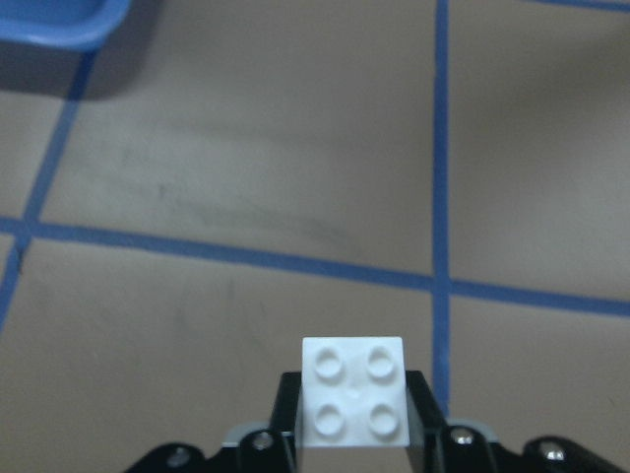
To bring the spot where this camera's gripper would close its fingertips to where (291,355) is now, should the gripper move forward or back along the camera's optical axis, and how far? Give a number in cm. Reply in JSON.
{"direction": "forward", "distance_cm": 8.8}

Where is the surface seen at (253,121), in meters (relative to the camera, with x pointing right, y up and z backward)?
(-0.042, 0.075, -0.300)

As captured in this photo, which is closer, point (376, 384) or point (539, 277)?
point (376, 384)

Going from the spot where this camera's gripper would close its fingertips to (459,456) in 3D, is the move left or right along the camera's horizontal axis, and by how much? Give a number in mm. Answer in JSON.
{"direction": "right", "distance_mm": 21}

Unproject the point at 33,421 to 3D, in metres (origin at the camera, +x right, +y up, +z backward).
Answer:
(-0.141, -0.092, -0.227)

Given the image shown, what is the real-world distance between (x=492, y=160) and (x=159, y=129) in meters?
0.217

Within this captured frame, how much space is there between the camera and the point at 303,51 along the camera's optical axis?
0.324 m

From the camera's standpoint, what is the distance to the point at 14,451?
22.2 centimetres

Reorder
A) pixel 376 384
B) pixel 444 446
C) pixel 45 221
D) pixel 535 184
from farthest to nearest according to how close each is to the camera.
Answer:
pixel 535 184
pixel 45 221
pixel 376 384
pixel 444 446

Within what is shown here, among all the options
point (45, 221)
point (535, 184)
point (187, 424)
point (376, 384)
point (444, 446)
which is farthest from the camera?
point (535, 184)

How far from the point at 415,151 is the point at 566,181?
0.101 meters

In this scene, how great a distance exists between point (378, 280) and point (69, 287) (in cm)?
17.3

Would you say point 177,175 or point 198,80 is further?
point 198,80

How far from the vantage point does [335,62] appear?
1.058ft

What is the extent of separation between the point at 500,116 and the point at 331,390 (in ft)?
0.816

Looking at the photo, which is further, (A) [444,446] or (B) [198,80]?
(B) [198,80]

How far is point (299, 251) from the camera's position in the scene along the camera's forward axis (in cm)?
26.9

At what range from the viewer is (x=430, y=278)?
10.60 inches

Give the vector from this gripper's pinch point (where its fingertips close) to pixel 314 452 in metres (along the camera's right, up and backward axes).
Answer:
(-0.013, -0.052, -0.071)

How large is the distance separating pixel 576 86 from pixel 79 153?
0.342 meters

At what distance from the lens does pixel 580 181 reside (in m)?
0.300

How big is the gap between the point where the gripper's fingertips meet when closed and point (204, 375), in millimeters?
109

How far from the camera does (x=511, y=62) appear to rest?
334 millimetres

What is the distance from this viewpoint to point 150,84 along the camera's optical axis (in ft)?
0.994

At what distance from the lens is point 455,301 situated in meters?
0.265

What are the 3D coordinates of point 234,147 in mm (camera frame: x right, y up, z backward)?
(-52, 57, -292)

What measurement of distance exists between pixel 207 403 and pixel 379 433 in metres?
0.129
